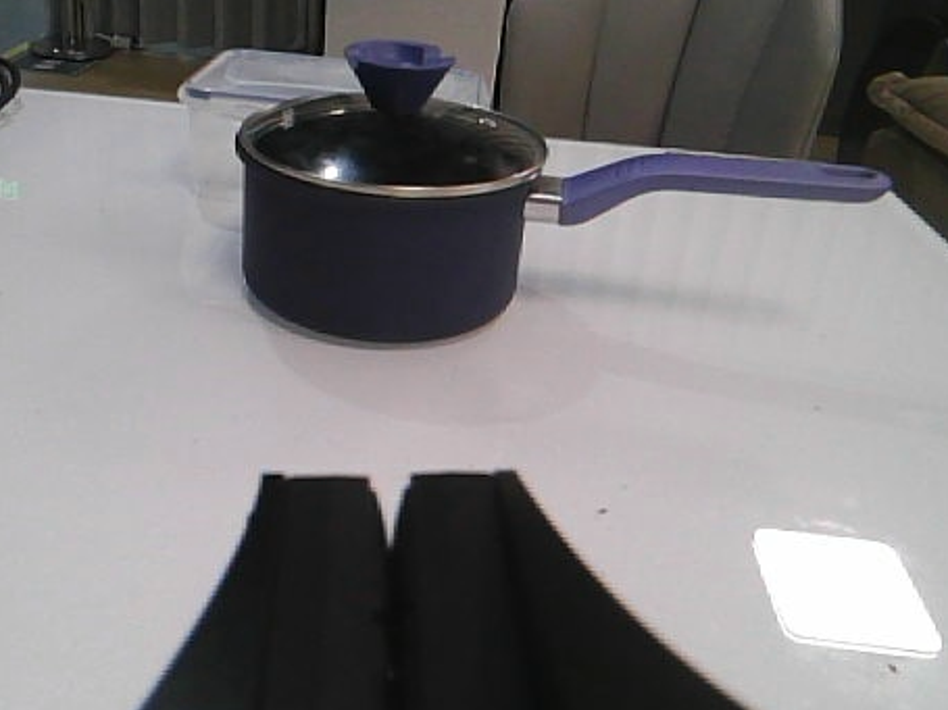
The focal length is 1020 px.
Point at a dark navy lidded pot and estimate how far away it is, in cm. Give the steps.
Location: (388, 225)
Edge pixels: (244, 191), (886, 191)
Size in pixels = 886 - 244 = 642 px
True size ~ 33.3 cm
Depth = focal length * true size / size in pixels = 1020 * 33.3 / 642 = 52.9 cm
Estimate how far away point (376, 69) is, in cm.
54.7
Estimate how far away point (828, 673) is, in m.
0.36
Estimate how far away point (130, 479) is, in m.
0.43
